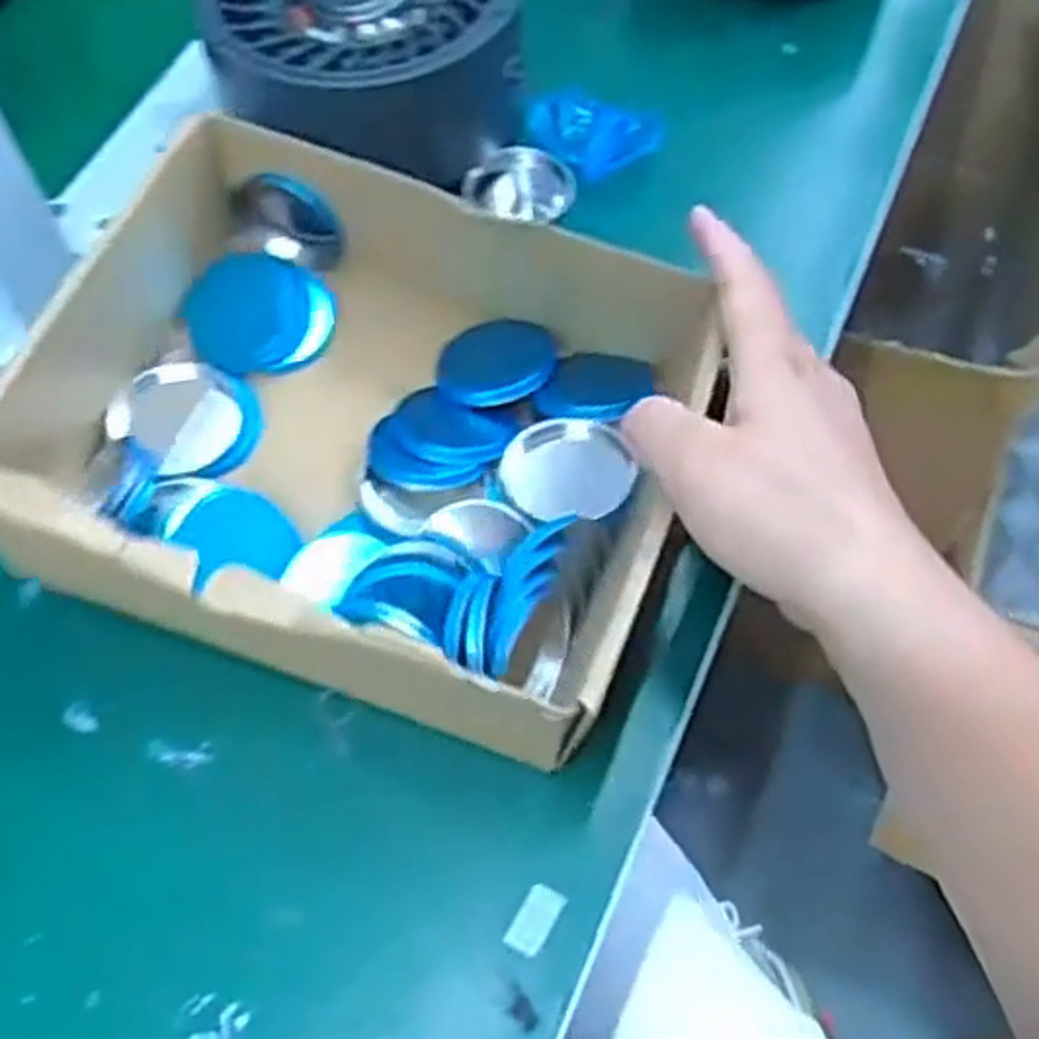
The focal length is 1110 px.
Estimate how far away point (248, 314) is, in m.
0.426
